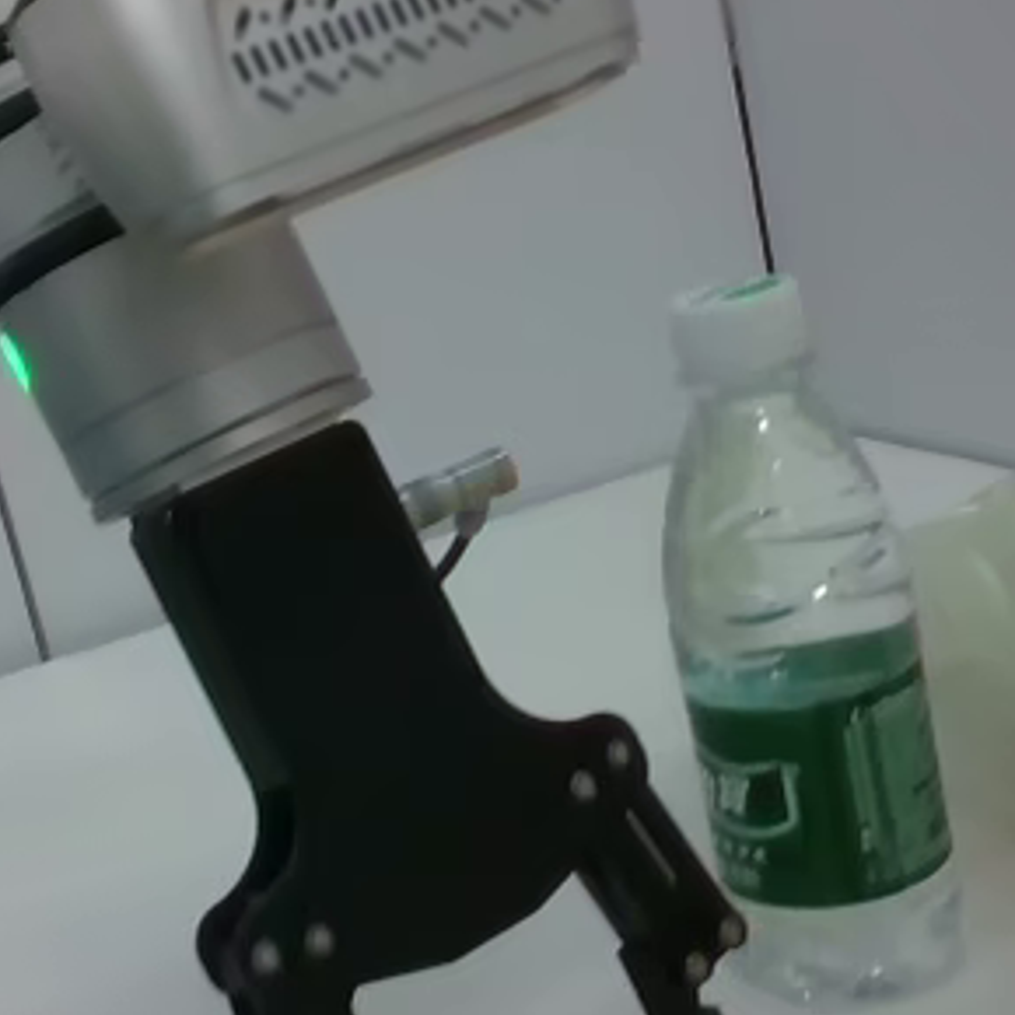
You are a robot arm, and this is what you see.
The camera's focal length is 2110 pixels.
Q: distance camera the bottle near (813, 722)
Report lengths in cm. Number only.
A: 51.2
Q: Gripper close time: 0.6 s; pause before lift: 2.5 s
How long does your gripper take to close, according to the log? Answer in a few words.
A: 0.6 s
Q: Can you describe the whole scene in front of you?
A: A black gripper on a silver-grey robot arm hangs over a white surface. To its right stands a clear bottle with a white cap and a green label, and a pale object is partly visible at the right edge. Behind them are plain light-grey panels with dark seams.
Q: What gripper opening do I need for the bottle near (813, 722)? Report lengths in cm. Number only.
A: 5.9
Q: Estimate the actual length of the bottle near (813, 722). Report lengths in cm. Number only.
A: 18.2
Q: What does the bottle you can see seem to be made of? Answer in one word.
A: Plastic
